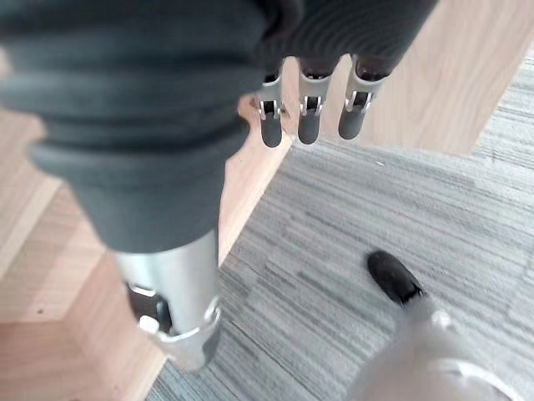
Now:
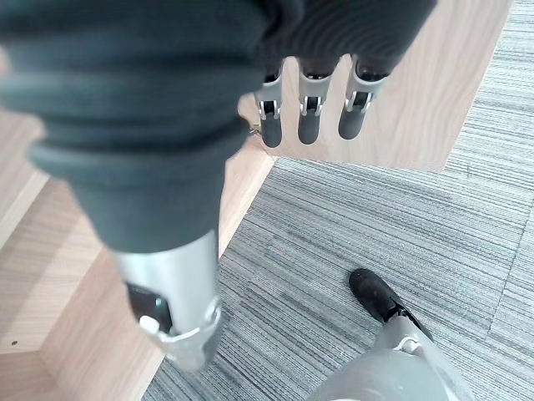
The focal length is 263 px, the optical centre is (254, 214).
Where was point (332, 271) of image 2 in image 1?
[350, 253]
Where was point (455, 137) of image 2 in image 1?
[484, 120]
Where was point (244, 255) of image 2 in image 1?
[261, 234]
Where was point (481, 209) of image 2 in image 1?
[505, 195]
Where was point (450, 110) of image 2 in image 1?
[488, 91]
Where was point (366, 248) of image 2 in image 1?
[385, 231]
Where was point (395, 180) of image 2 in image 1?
[418, 163]
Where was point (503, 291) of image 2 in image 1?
[522, 278]
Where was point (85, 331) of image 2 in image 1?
[108, 302]
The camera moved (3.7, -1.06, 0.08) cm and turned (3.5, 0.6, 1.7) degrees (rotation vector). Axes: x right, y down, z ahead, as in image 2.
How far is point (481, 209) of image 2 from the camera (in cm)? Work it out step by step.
In image 1: (505, 195)
Lens distortion: small
Corrected for the turn = (505, 195) rotated by (-3.5, -0.6, -1.7) degrees = (499, 204)
Shift in x = 499 - 481 = 18 px
Pixels from centre = 499 - 254 = 245 px
Depth = (focal length * move right - pixels from centre * move ahead) / shift = (263 * 3.7 - 245 * 0.08) / 18 = (973.1 - 19.6) / 18 = 953.5 / 18 = 53.0 cm
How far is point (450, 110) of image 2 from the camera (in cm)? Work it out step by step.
In image 1: (488, 91)
Lens distortion: small
Corrected for the turn = (488, 91) rotated by (-3.5, -0.6, -1.7) degrees = (474, 105)
Shift in x = 474 - 450 = 24 px
Pixels from centre = 474 - 254 = 220 px
Depth = (focal length * move right - pixels from centre * move ahead) / shift = (263 * 3.7 - 220 * 0.08) / 24 = (973.1 - 17.6) / 24 = 955.5 / 24 = 39.8 cm
